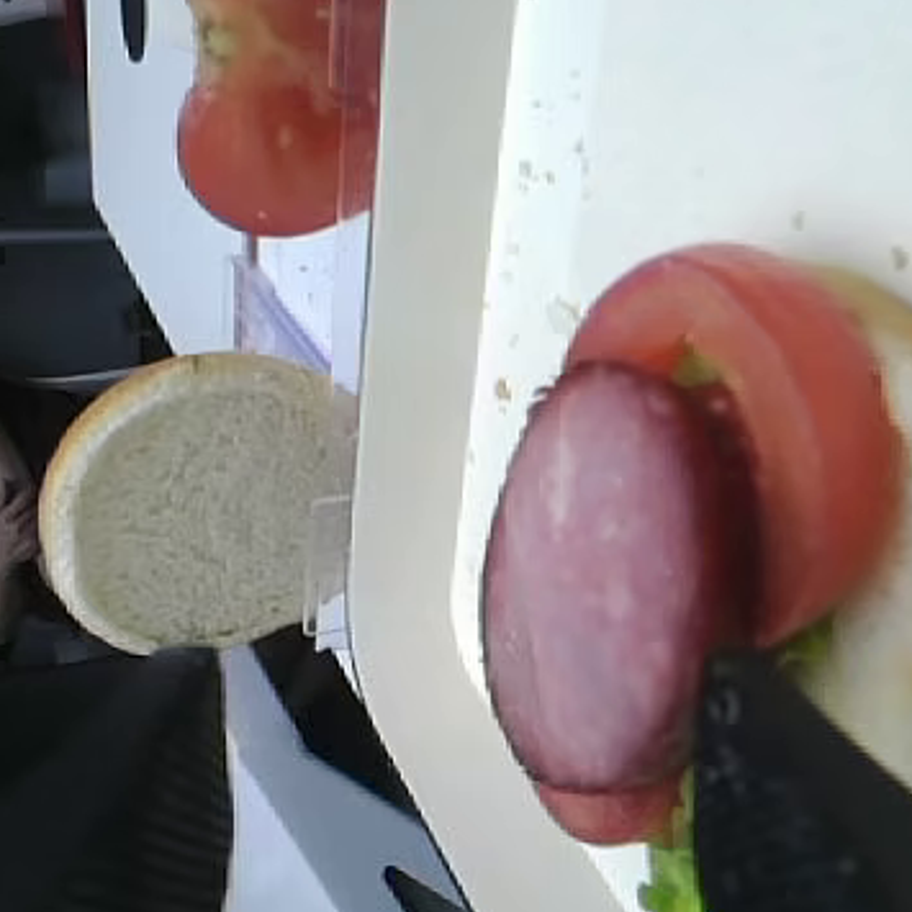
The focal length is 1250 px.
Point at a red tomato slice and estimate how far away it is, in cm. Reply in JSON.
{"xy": [797, 366], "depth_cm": 14.2}
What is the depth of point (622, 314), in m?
0.17
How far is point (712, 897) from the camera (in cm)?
11.1
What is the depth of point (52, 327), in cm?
366.9
